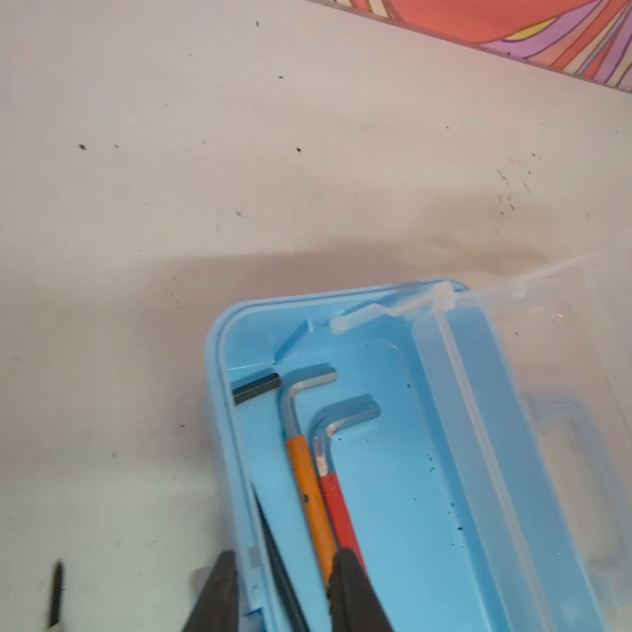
To swap the blue handle at pixel (583, 477) and the black hex key at pixel (257, 388), which way should someone at the camera slide the blue handle at pixel (583, 477), left or right? left
If someone blew on the blue handle at pixel (583, 477) from the side facing away from the middle of the photo, which way would it drift in the image, right or left? left
